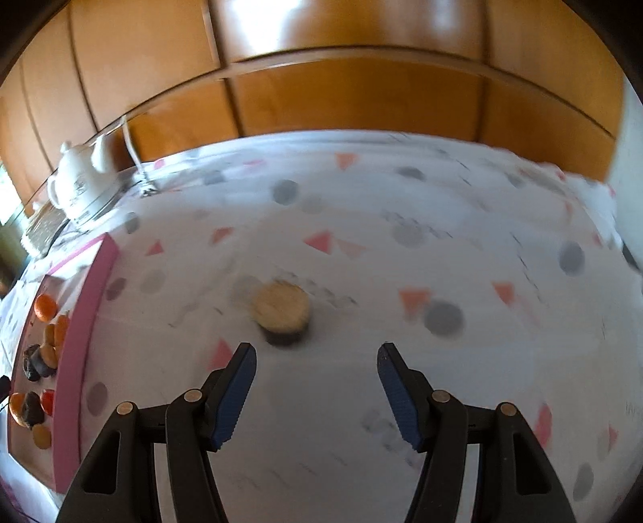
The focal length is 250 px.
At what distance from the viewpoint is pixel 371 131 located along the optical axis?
314 mm

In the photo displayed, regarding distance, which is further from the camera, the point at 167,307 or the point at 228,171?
the point at 228,171

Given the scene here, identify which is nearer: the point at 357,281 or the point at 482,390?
the point at 482,390

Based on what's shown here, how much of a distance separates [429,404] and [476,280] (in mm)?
142

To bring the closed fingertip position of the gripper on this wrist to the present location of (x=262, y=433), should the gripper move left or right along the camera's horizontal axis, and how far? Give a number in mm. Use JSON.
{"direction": "left", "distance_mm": 31}

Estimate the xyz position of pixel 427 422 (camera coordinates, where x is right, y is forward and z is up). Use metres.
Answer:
(0.036, 0.064, -0.045)

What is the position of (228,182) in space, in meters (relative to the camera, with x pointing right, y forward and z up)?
(-0.104, 0.265, 0.117)

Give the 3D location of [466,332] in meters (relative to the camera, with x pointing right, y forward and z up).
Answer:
(0.103, 0.144, -0.035)

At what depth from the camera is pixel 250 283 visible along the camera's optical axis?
0.194 meters

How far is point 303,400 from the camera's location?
0.132 metres

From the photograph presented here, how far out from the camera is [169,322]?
17.3 cm

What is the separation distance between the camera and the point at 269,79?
10.77 inches

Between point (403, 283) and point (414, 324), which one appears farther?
point (403, 283)

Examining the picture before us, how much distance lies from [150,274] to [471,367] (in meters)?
0.285

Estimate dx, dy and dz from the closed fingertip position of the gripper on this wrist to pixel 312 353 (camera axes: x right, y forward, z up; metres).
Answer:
(-0.003, 0.022, -0.009)

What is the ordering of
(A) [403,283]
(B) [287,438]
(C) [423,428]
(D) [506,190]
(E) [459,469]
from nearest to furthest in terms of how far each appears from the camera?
(E) [459,469] < (C) [423,428] < (B) [287,438] < (A) [403,283] < (D) [506,190]

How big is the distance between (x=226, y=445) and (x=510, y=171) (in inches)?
18.16

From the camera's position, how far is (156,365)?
0.149 metres

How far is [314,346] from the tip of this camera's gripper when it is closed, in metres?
0.025

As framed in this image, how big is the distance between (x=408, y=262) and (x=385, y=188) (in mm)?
96

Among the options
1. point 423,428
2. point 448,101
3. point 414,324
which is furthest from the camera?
point 448,101

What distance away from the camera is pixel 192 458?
0.046 metres

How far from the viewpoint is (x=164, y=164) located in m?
0.366

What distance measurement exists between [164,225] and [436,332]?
1.011 feet

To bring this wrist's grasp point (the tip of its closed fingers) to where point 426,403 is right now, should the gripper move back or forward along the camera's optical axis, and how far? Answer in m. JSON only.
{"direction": "back", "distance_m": 0.059}

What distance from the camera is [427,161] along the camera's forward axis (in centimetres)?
23.3

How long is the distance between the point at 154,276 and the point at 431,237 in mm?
266
